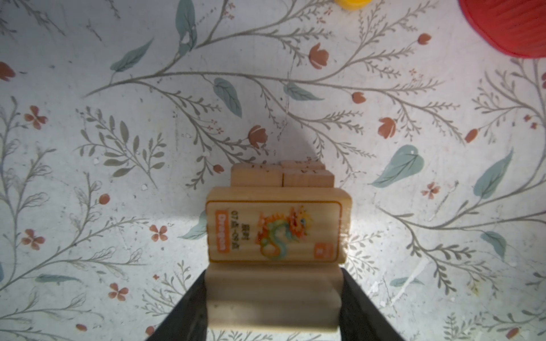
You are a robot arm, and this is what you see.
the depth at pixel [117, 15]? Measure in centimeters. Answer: 10.2
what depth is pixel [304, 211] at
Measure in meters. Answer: 0.079
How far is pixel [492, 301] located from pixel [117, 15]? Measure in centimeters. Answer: 29.8
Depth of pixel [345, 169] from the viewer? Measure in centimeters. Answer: 12.0
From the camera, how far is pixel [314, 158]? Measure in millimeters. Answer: 118
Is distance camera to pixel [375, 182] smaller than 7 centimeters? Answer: nope
